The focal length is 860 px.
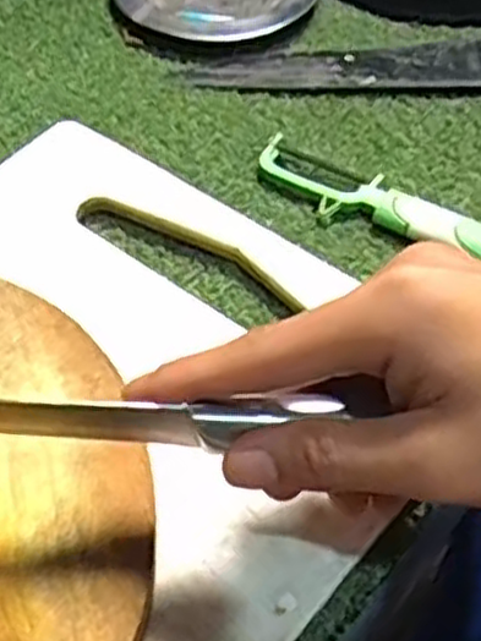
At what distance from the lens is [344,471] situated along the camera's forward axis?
8.93 inches

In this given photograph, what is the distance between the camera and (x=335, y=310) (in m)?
0.223

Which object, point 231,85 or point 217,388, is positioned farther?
point 231,85

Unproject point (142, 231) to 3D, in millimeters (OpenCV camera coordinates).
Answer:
(-44, -40, 390)

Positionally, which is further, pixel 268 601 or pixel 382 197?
pixel 382 197

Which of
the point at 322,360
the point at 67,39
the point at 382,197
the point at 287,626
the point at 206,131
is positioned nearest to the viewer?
the point at 322,360

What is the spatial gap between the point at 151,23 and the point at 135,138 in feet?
0.283

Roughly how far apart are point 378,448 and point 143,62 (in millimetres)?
320

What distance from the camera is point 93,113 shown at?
0.446 metres

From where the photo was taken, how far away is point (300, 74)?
18.31 inches

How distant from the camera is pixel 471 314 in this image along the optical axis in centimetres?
21.4

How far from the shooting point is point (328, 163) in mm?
421

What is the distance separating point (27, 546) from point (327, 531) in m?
0.099

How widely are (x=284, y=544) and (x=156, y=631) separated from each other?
0.051 meters

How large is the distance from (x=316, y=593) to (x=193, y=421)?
7.5 centimetres

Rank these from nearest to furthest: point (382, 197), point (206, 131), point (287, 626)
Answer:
point (287, 626), point (382, 197), point (206, 131)

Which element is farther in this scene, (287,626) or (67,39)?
(67,39)

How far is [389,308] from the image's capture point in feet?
0.710

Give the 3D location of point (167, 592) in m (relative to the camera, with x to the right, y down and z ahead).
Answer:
(-0.024, 0.088, 0.272)

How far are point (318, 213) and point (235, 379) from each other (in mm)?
179

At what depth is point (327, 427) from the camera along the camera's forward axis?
23.3cm

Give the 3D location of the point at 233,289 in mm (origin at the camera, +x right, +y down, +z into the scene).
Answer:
(-3, -13, 369)

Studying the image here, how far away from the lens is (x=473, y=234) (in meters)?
0.380
